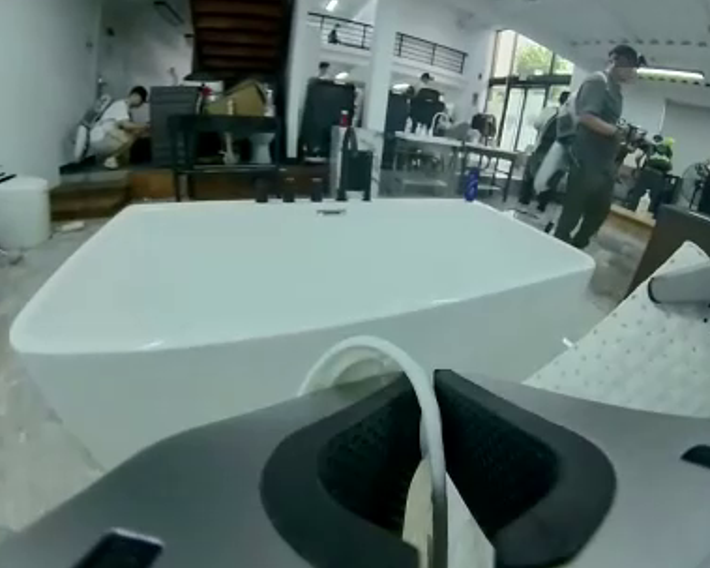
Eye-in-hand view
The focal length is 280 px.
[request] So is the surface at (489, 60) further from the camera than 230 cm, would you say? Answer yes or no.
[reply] Yes
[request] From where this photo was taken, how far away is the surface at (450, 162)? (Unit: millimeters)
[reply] 3574 mm
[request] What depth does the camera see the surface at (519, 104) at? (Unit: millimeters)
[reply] 4013 mm
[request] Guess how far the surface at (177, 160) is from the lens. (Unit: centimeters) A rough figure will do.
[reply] 235 cm
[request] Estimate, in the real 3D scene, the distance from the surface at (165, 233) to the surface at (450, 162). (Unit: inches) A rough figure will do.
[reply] 146 in
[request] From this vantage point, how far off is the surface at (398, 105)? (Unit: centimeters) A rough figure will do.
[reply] 308 cm
